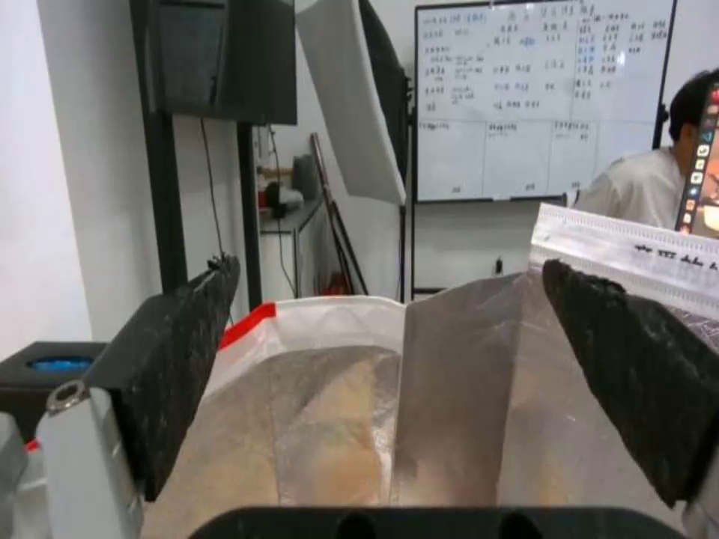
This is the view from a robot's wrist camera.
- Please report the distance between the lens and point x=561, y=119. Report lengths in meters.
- About 2.51 m.
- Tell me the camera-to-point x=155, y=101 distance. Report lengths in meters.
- About 0.72 m.
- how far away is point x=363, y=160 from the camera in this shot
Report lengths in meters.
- About 1.71 m.
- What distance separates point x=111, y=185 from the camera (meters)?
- About 0.74 m.
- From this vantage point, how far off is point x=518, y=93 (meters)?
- About 2.48 m.
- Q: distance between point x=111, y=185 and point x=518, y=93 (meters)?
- About 2.48 m.
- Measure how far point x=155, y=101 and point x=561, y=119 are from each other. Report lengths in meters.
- About 2.60 m.
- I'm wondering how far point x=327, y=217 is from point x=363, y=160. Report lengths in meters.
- About 1.13 m.
